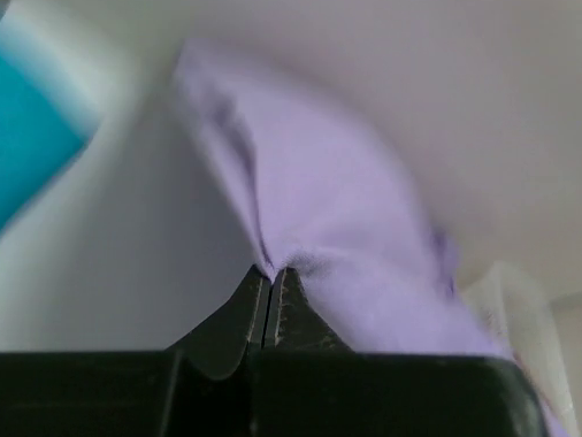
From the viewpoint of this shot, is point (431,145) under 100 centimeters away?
Yes

